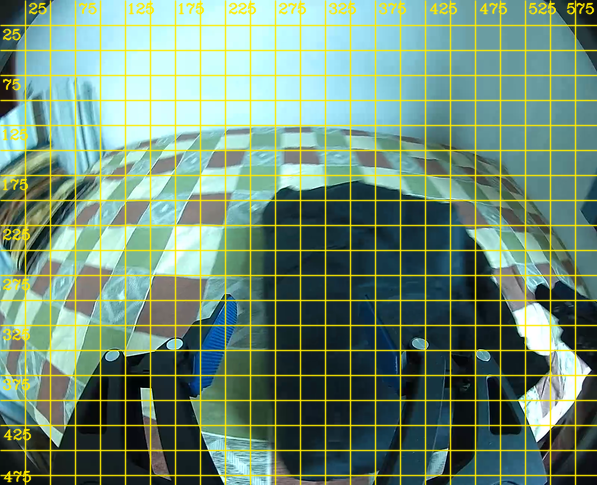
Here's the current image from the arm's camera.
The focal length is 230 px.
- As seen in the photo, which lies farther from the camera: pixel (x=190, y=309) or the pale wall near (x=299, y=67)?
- The pale wall near (x=299, y=67)
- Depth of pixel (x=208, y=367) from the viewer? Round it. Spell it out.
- Seven centimetres
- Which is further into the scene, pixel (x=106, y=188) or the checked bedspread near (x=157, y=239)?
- Pixel (x=106, y=188)
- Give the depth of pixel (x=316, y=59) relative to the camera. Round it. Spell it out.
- Fifty-nine centimetres
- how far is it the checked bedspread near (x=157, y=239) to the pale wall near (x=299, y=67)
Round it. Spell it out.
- Sixty-seven centimetres
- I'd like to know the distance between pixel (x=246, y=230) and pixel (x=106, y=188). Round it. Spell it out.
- Fifty-three centimetres
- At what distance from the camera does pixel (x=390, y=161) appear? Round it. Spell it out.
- Fifty-nine centimetres
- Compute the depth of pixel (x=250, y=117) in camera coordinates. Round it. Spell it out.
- Seventy-three centimetres
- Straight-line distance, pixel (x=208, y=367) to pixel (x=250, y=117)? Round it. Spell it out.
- Eighty-three centimetres
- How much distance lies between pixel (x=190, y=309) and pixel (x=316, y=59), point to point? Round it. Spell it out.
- Seventy-eight centimetres
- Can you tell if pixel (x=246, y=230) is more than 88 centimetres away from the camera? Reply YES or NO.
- NO
